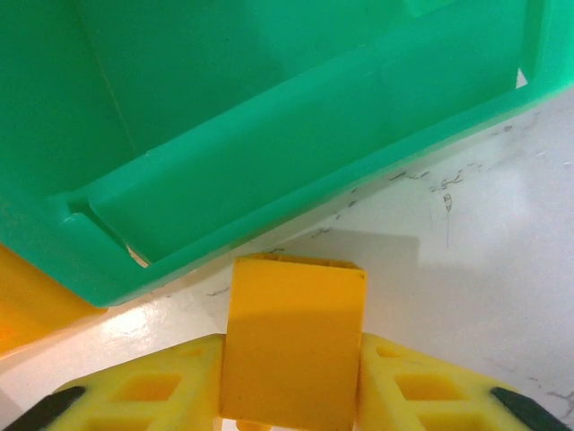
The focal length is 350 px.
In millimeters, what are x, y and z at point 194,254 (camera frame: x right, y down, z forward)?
(-20, 8, 75)

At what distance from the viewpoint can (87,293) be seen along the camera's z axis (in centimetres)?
7.4

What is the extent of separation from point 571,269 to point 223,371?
105 mm

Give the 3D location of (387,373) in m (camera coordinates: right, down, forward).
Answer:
(0.020, 0.031, 0.070)

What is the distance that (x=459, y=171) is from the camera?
0.362 feet

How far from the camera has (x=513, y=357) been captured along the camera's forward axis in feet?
0.344

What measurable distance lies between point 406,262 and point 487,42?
0.216 ft

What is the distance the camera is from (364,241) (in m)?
0.112

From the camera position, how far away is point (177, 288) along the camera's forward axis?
118 mm

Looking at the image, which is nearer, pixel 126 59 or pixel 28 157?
pixel 28 157

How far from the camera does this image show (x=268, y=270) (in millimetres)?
87

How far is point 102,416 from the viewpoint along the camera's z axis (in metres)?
0.058

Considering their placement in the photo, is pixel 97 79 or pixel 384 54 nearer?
pixel 384 54

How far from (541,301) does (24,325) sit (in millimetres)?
137

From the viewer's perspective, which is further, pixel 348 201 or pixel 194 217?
pixel 348 201

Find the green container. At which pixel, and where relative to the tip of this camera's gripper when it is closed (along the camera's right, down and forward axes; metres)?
(314, 180), offset (0.005, -0.044, -0.022)

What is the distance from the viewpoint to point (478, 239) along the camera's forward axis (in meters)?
0.108
